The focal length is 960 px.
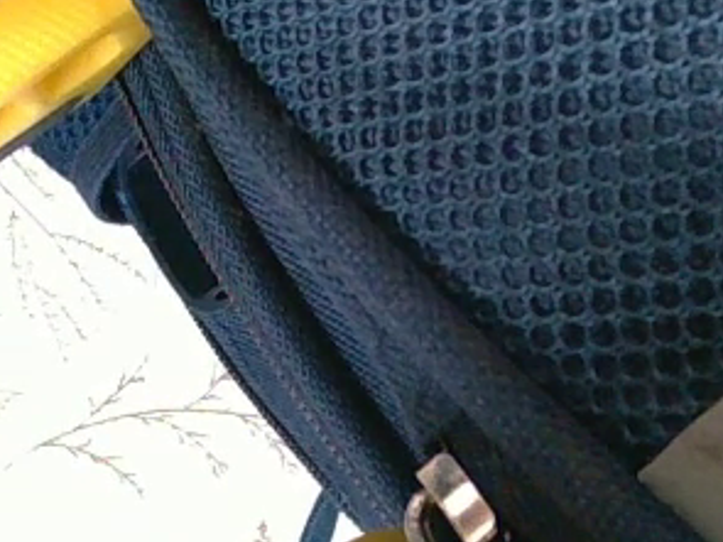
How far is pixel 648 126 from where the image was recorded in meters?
0.06

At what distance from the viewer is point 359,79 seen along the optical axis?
0.07 metres

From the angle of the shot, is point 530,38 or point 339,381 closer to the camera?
point 530,38

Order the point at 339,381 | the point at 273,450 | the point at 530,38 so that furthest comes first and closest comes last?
the point at 273,450 → the point at 339,381 → the point at 530,38

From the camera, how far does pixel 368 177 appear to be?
75 millimetres

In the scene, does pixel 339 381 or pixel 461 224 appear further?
pixel 339 381

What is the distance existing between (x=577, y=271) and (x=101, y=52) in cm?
6.4

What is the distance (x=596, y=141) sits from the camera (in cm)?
6.5

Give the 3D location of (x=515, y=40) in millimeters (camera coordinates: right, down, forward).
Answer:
(11, -17, 68)

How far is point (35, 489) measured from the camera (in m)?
0.26

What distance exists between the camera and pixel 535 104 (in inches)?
2.63

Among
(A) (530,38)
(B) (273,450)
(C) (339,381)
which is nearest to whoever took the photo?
(A) (530,38)

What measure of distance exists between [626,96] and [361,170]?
0.02 metres

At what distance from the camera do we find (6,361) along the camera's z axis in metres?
0.26

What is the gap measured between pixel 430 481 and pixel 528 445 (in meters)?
0.01

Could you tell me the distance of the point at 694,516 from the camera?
67 mm

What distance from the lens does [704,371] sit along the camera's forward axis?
65 mm

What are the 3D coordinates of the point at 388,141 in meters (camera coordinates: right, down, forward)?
(0.002, -0.010, 0.074)

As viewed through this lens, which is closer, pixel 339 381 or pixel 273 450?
pixel 339 381

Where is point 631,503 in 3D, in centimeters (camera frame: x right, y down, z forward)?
(1.9, 1.6, 6.6)

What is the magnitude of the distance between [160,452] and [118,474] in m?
0.01
